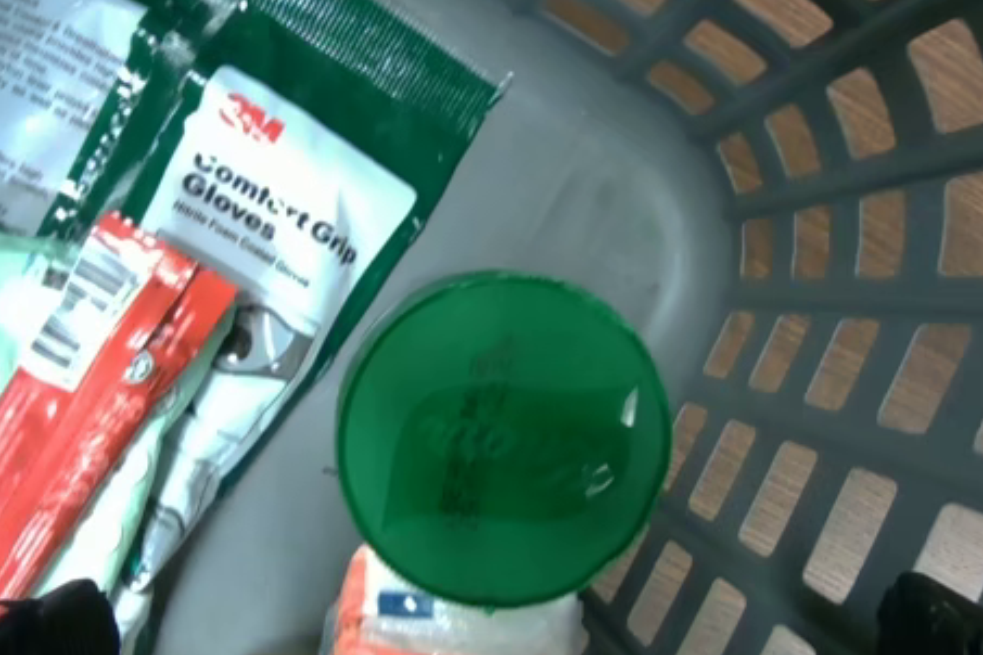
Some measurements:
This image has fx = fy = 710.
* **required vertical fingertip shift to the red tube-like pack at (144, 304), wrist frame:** 0.5 inches up
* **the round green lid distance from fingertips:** 1.6 inches
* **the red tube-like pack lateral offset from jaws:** 3.4 inches left
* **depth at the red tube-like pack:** 6.4 inches
